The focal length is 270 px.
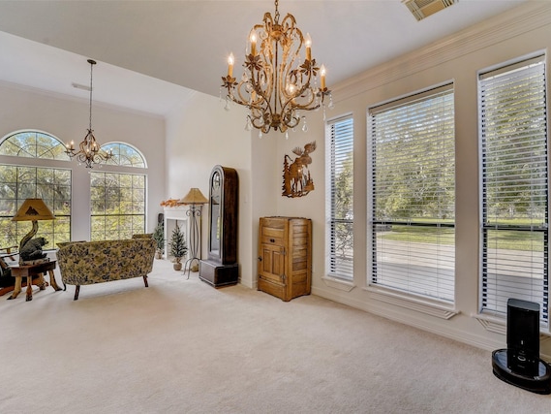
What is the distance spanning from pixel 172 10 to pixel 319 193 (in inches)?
102

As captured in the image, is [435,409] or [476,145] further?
[476,145]

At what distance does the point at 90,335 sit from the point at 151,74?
3.02 meters

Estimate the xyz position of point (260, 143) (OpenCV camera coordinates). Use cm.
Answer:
(-23, -103, 438)

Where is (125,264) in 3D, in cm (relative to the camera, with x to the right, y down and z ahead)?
(-226, 86, 415)

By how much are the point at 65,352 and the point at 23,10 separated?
2920mm

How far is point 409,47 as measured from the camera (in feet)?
8.87

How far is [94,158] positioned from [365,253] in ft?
19.0

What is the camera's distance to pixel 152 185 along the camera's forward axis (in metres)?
7.49

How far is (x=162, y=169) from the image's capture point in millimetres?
7623

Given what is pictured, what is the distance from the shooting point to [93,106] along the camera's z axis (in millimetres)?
6621

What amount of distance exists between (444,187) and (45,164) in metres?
7.67

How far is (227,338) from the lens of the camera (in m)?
2.63

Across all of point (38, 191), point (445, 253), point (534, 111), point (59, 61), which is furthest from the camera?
point (38, 191)

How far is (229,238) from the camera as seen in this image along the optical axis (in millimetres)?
4549

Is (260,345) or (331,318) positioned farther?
(331,318)

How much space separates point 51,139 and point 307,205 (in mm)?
6100

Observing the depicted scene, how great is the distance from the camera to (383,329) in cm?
275

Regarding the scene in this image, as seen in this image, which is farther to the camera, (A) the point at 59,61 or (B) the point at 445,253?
(A) the point at 59,61

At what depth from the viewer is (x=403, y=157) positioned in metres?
2.95

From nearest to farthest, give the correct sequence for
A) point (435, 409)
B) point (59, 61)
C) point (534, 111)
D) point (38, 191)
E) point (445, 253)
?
point (435, 409)
point (534, 111)
point (445, 253)
point (59, 61)
point (38, 191)

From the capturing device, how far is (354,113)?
3385 mm

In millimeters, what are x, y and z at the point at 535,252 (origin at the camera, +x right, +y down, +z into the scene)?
(2192, 383, 2126)
